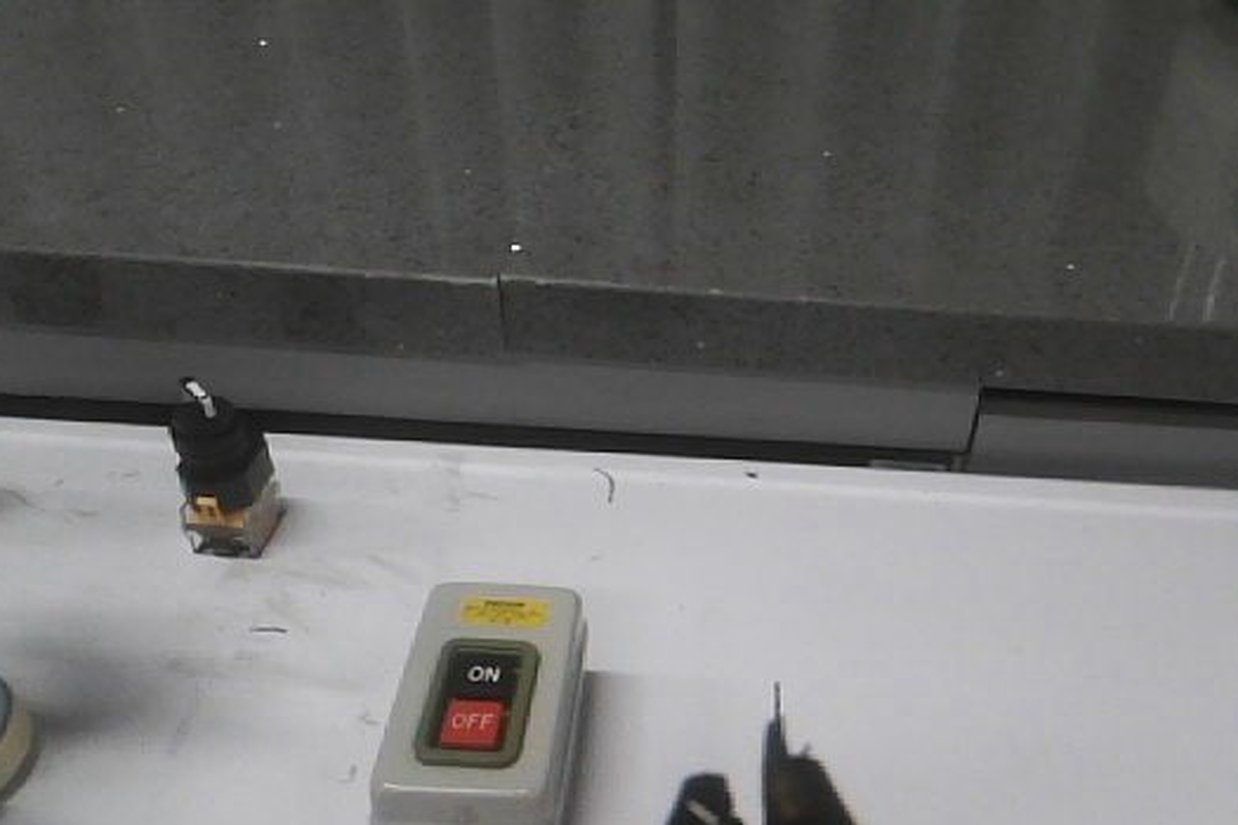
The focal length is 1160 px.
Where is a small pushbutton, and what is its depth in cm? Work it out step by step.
Location: (220, 470)
Edge pixels: (216, 397), (237, 554)
Size in the image = √((237 − 216)² + (554 − 397)²) = 158 px
True size ≈ 6.9 cm
Depth = focal length × true size ÷ size in the image = 1160 × 6.9 ÷ 158 = 50.7 cm
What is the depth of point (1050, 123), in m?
0.679
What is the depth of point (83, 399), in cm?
57.2
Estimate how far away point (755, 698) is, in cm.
45.9
